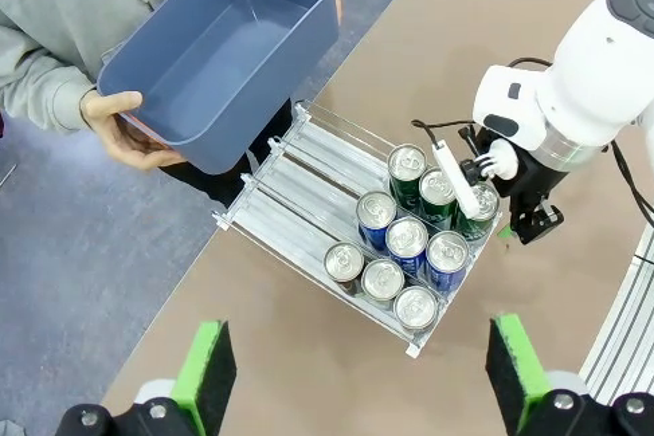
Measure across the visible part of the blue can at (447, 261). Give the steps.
Actual span ~ 4.8 cm
Edge pixels: (427, 261), (468, 261)
Apparent span = 468 - 427 = 41 px
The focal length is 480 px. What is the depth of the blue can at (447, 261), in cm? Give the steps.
Depth = focal length * actual span / apparent span = 480 * 4.8 / 41 = 56.2 cm
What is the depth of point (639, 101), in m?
0.329
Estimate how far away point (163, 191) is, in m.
1.846
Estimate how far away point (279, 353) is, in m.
0.677
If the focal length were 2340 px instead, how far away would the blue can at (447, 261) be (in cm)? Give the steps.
Depth = focal length * actual span / apparent span = 2340 * 4.8 / 41 = 274.0 cm
